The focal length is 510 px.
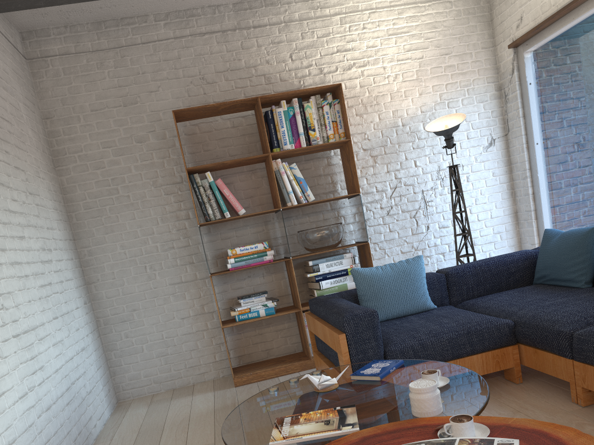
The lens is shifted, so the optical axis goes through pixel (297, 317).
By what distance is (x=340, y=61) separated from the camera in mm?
4312

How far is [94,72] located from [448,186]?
123 inches

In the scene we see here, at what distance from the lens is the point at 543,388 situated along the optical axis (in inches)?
112

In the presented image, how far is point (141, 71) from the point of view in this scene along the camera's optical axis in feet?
13.3

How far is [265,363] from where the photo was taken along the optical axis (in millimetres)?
4340

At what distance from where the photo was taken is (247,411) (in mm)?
2194

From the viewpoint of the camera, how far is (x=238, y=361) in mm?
4503

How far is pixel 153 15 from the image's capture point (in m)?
4.03

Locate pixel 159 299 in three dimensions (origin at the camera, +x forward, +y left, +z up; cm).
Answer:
(432, 118, 15)

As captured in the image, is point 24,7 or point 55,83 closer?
point 24,7

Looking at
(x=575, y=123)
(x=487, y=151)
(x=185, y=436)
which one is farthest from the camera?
(x=487, y=151)

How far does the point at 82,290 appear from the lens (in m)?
4.03

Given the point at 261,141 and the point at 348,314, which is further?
the point at 261,141

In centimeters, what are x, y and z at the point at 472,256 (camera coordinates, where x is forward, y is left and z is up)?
(474, -164, 57)

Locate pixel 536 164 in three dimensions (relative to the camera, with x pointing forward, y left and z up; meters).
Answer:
(4.38, -2.07, 1.32)

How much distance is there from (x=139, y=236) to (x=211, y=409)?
1616 millimetres

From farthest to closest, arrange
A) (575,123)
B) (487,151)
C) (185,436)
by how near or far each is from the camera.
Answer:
(487,151), (575,123), (185,436)

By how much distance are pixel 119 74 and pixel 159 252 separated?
1.44m

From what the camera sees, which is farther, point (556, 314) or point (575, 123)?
point (575, 123)

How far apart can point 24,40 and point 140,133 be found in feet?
3.50

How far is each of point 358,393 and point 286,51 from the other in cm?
331

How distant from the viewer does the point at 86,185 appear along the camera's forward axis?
4105mm

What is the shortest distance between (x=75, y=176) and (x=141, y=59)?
3.54 feet
